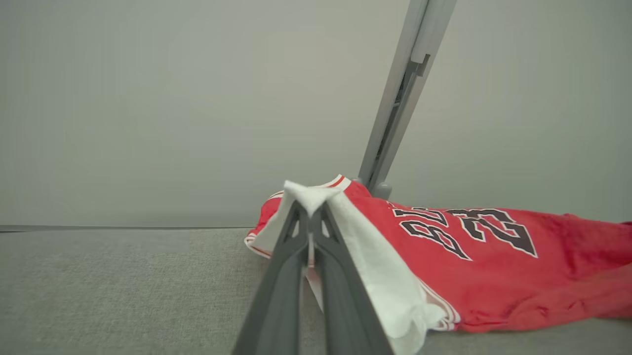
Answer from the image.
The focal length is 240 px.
The distance from the camera to pixel column 180, row 253 is 198 mm.
From the viewpoint of this photo, pixel column 246, row 271 is 191 mm away.
Along the camera's viewing axis, pixel column 165, row 271 is 180 mm out.
Looking through the camera, pixel column 96, row 288 is about 160 mm away.
